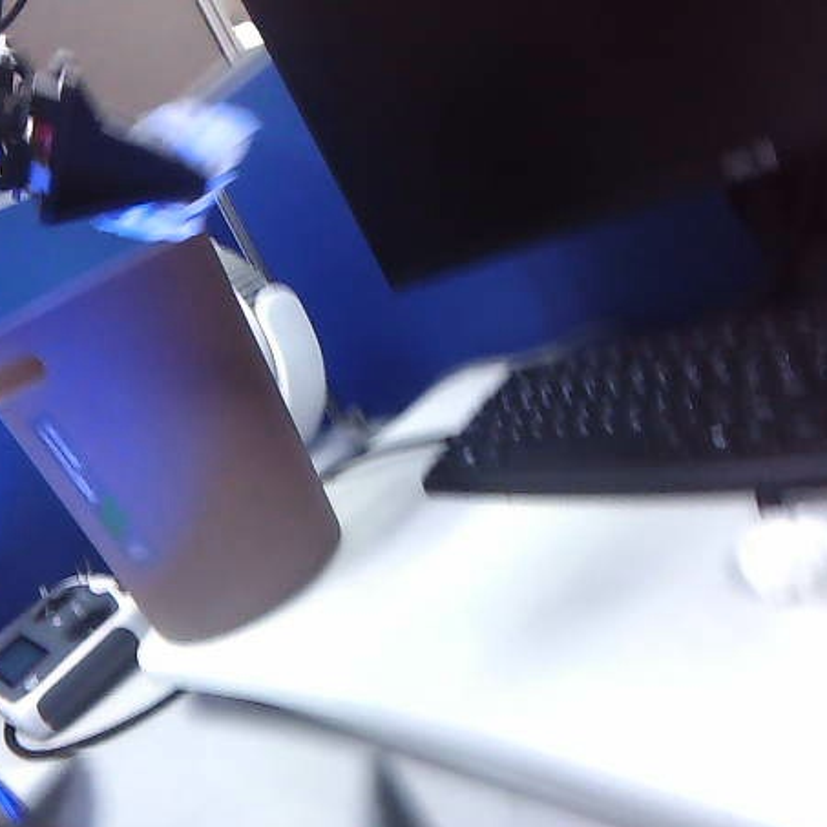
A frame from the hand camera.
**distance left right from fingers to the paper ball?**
20.7 cm right

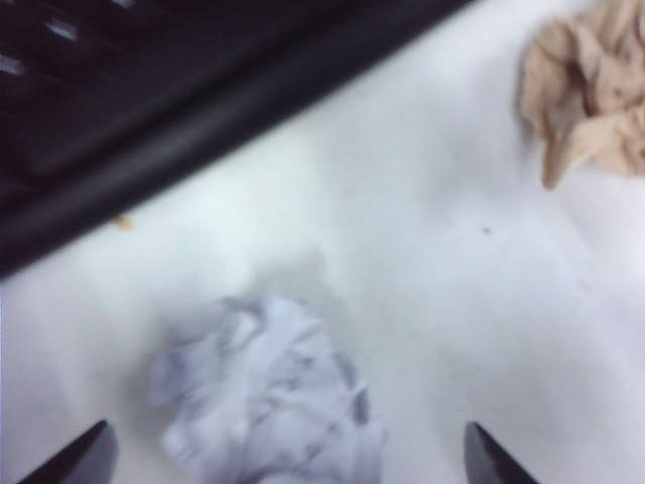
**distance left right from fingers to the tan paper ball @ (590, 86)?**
7.9 cm right

